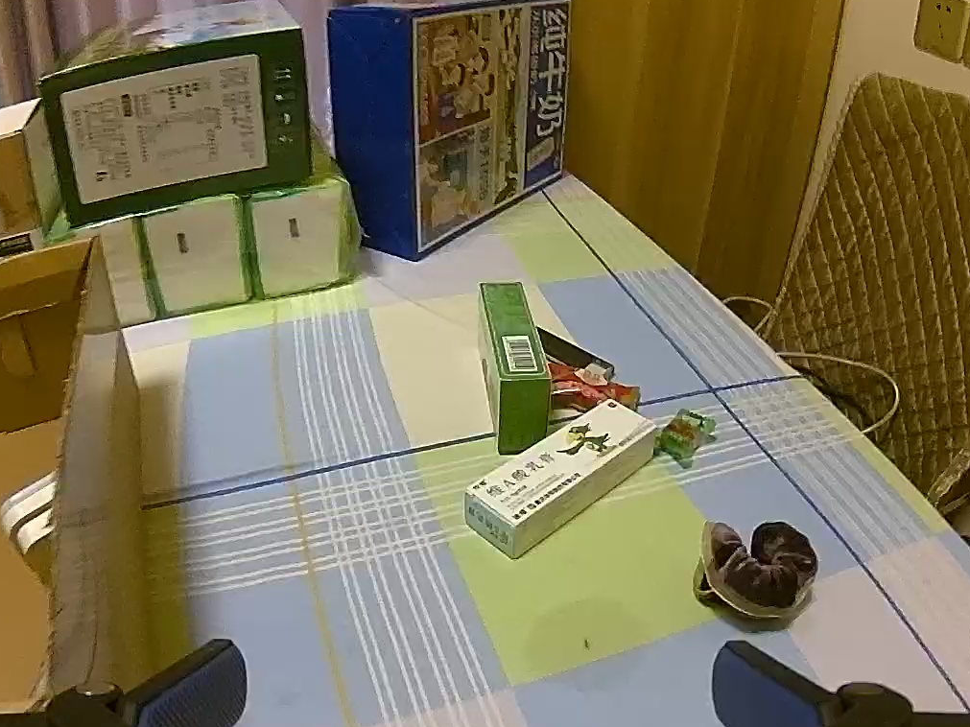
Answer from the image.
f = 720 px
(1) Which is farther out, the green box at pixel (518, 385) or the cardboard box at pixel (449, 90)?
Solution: the cardboard box
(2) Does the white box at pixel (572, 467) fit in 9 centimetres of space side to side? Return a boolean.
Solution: true
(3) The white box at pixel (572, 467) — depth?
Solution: 16 inches
